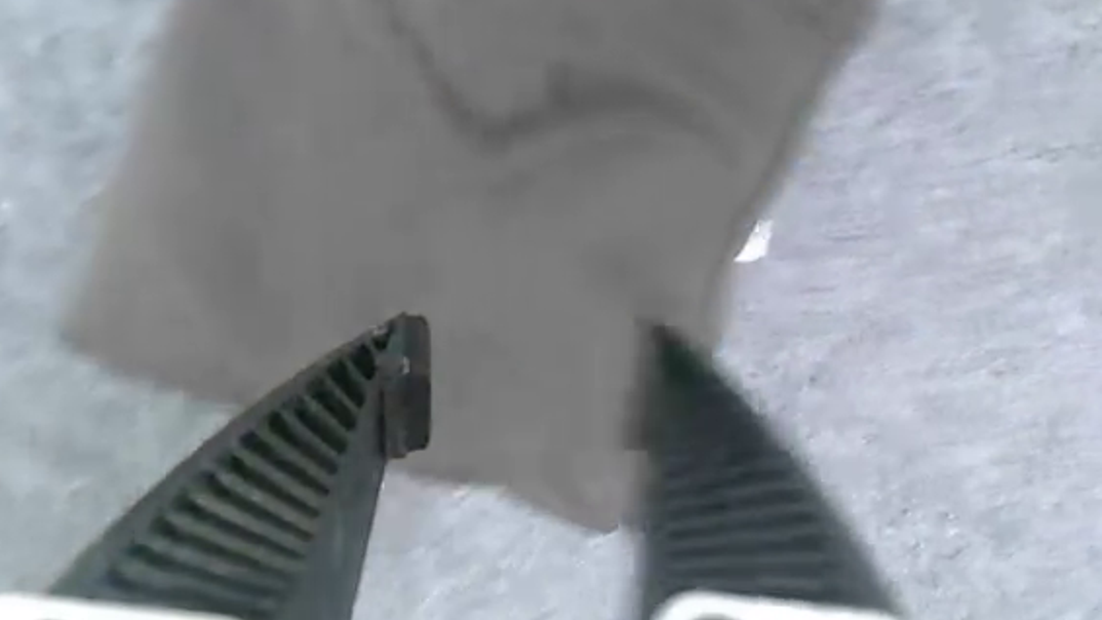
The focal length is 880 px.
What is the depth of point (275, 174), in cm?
25.2
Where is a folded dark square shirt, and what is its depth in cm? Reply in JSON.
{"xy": [498, 84], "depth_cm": 26.1}
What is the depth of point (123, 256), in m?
0.25
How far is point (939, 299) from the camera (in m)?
0.31
